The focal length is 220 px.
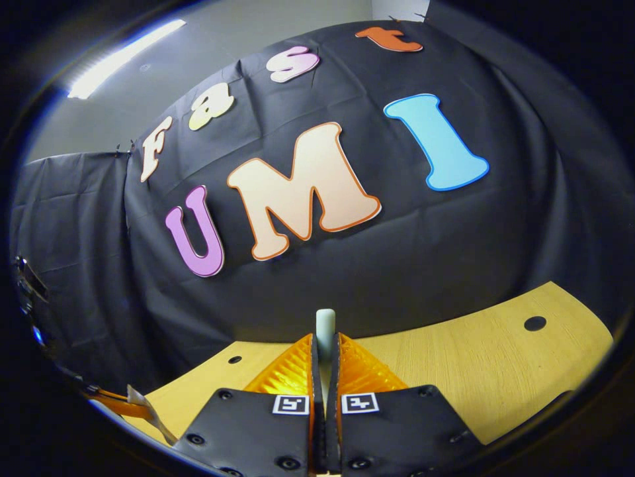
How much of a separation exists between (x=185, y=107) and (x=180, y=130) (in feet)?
0.490

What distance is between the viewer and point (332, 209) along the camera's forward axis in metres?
0.498

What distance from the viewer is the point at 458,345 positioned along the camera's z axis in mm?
297

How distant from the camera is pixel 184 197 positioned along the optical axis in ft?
1.947

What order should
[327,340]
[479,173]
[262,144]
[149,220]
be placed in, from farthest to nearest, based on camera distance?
[149,220] > [262,144] > [479,173] > [327,340]

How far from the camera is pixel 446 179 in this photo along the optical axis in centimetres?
39.7

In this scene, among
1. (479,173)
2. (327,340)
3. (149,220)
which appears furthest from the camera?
(149,220)

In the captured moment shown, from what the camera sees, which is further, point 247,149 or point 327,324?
point 247,149

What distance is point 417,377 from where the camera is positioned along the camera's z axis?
0.268 m

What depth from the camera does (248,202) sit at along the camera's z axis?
0.550 m

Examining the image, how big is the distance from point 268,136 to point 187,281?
566 millimetres

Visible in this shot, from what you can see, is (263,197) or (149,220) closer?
(263,197)

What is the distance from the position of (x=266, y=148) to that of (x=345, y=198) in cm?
27.5

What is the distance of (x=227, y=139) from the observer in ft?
1.780

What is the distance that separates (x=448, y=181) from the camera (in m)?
0.395

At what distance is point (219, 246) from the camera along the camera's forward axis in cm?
58.0

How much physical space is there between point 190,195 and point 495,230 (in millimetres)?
841

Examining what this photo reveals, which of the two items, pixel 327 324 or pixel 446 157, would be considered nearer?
pixel 327 324

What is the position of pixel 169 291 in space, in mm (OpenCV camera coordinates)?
(-534, 209, 599)

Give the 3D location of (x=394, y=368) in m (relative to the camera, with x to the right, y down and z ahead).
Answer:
(0.149, 0.288, 0.324)

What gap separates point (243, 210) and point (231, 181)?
0.344 ft

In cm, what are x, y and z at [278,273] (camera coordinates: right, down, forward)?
(-10.6, 10.7, 56.5)

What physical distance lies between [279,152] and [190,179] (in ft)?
1.073
